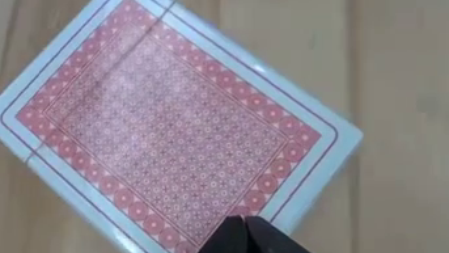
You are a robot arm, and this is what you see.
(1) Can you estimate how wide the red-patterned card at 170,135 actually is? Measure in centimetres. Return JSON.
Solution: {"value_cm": 9.9}
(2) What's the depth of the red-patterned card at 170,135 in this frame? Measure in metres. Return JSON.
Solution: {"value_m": 0.132}
